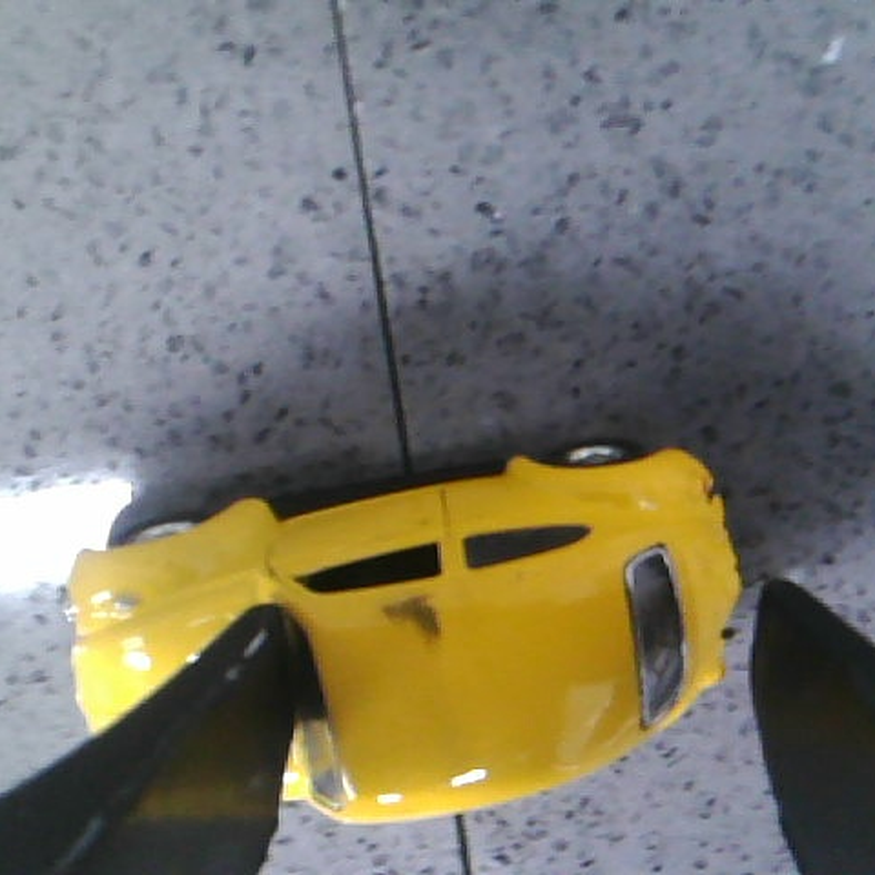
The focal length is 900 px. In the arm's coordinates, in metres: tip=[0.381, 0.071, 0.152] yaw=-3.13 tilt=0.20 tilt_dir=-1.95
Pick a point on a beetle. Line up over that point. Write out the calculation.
Beetle: pixel (469, 629)
Where the gripper would land: (538, 662)
Gap right in the image ~ -0.009 m
Gap up in the image ~ 0.007 m
Image right, in the arm's axes = (cos(yaw), sin(yaw)) = (cos(-3.13), sin(-3.13)) = (-1.000, -0.012)
Image up, in the arm's axes = (-sin(yaw), cos(yaw)) = (0.012, -1.000)
Move = gap right * image right + gap up * image up = -0.009 * (-1.000, -0.012) + 0.007 * (0.012, -1.000) = (0.009, -0.007) m
New position = tip + move = (0.381, 0.071) + (0.009, -0.007) = (0.390, 0.064) m
Length of the move = sqrt(0.009**2 + (-0.007)**2) = 0.011 m
Already lined up (within 0.02 m)? 0.011 < 0.02, so yes
